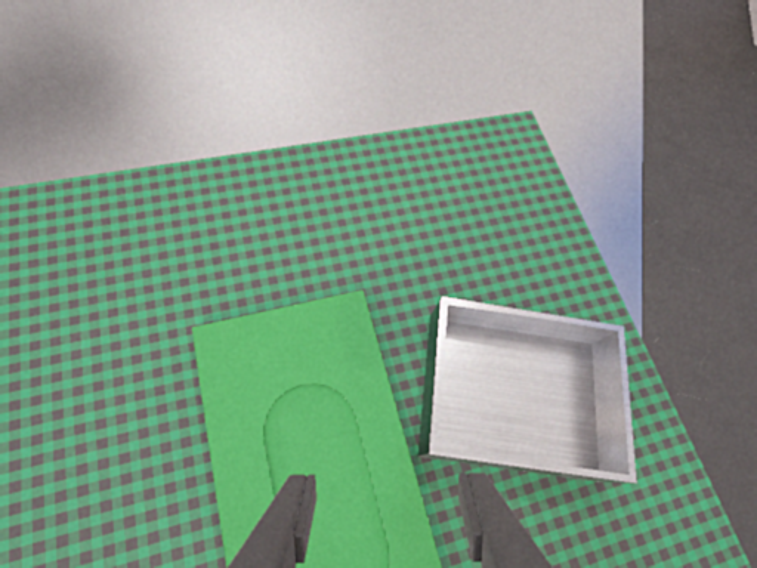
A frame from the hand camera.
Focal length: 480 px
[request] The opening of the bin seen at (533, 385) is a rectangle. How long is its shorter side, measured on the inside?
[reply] 7.2 centimeters.
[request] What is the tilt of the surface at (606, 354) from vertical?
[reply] 0 degrees.
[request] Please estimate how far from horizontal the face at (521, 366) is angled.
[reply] 0 degrees.
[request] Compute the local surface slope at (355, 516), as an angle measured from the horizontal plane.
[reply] 0 degrees.
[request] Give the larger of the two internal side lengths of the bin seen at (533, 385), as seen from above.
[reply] 9.4 centimeters.
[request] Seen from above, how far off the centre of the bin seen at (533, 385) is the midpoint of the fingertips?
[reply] 9.6 centimeters.
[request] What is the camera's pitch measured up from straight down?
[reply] 23 degrees.
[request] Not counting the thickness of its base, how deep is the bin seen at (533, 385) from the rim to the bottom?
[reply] 2.7 centimeters.
